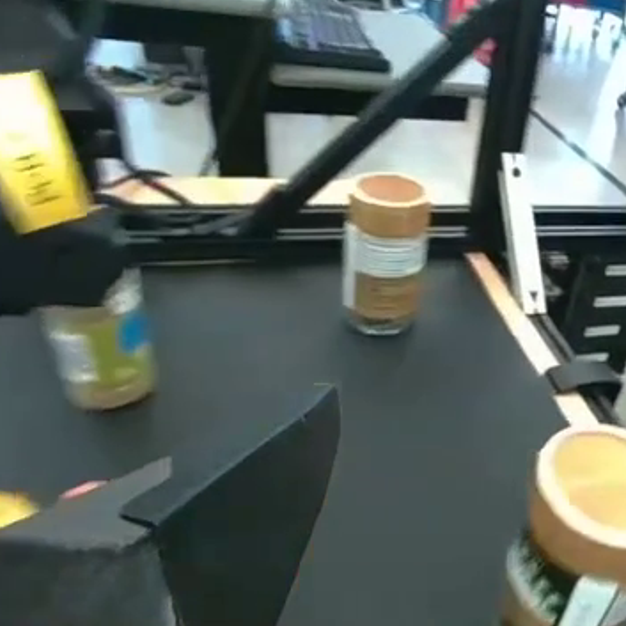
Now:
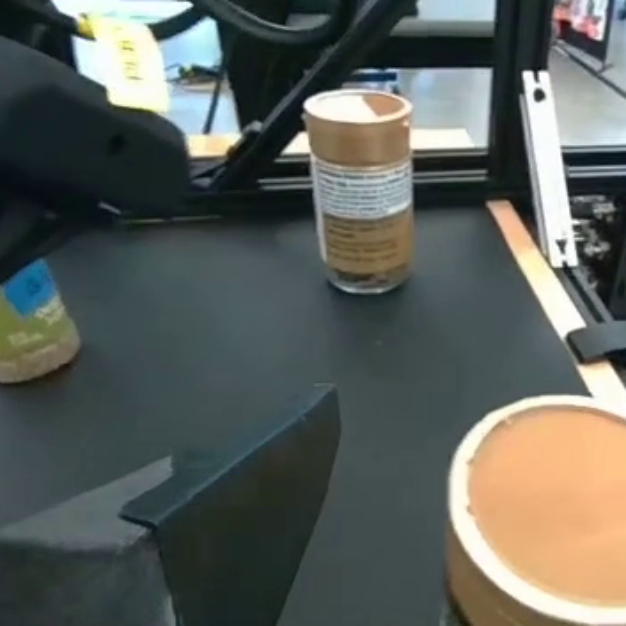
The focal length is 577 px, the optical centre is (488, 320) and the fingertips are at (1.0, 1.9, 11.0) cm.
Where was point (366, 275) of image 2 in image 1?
[384, 320]
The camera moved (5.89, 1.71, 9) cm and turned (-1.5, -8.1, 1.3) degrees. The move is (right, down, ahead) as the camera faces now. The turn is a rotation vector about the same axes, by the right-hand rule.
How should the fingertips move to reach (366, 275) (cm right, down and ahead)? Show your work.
In image 1: (384, 320)
Lens distortion: small
Without the rotation = (384, 320) rotated by (1.5, 8.1, -1.3) degrees = (467, 306)
Shift in x = 467 - 366 = 101 px
Pixels from centre = 467 - 488 = -21 px
Depth = (focal length * move right - pixels from centre * move ahead) / shift = (577 * 5.89 - (-21) * 9) / 101 = (3398.53 - (-189)) / 101 = 3587.53 / 101 = 35.5 cm
Right of the camera = (x - centre x) * depth / focal length = (366 - 488) * 35.5 / 577 = -7.5 cm
Down from the camera = (y - centre y) * depth / focal length = (275 - 320) * 35.5 / 577 = -2.8 cm
From the fingertips = (right, down, depth) - fingertips = (-7.5, -2.8, 35.5) - (1.0, 1.9, 11.0) = (-8.5, -4.7, 24.5) cm
Between the fingers? no
